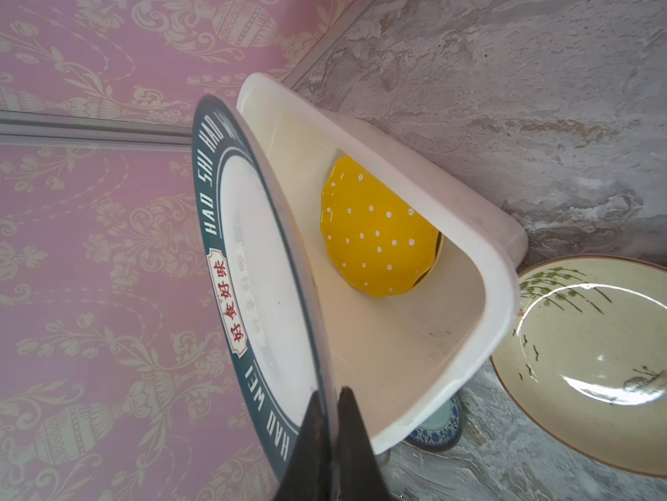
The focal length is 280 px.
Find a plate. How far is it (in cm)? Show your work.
Position in the image: (609, 360)
Edge pixels: (609, 256), (609, 464)
Span in pixels = 464 − 256 = 208 px
Actual span ≈ 17.6 cm
Depth = focal length × actual span ÷ span in pixels = 280 × 17.6 ÷ 208 = 23.7 cm
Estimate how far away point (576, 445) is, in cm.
26.5
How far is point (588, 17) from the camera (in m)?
0.238
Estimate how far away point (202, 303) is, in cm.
63.2
